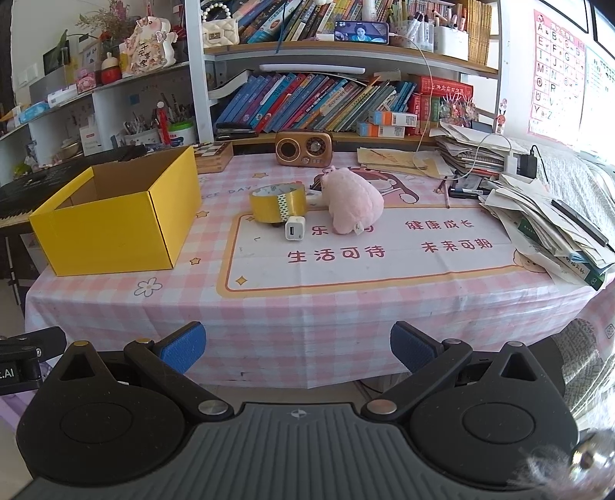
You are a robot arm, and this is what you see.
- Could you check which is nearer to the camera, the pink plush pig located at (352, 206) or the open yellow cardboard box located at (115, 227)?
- The closer one is the open yellow cardboard box.
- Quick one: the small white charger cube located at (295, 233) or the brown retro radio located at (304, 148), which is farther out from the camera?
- The brown retro radio, it's more distant.
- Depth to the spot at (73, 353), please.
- Somewhere near 6.6 cm.
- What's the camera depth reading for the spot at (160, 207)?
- Looks like 33.3 cm.
